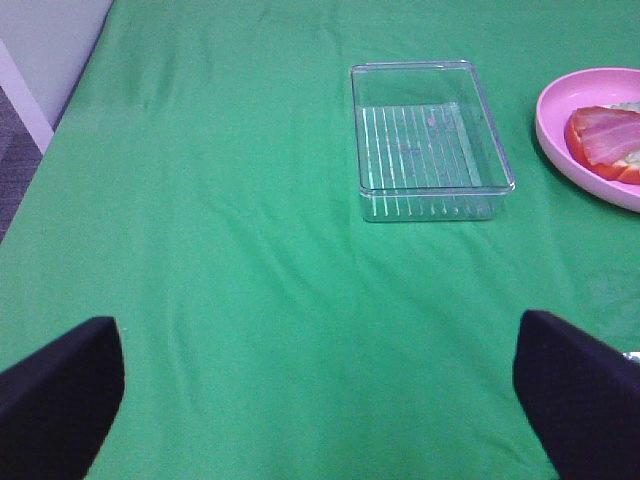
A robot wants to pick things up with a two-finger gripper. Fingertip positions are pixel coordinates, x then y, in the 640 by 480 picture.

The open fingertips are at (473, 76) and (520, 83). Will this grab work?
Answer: No

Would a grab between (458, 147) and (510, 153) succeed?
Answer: Yes

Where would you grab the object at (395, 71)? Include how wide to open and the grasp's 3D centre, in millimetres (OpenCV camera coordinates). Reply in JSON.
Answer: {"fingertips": [[458, 143], [511, 153]], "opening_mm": 51, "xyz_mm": [166, -69, 494]}

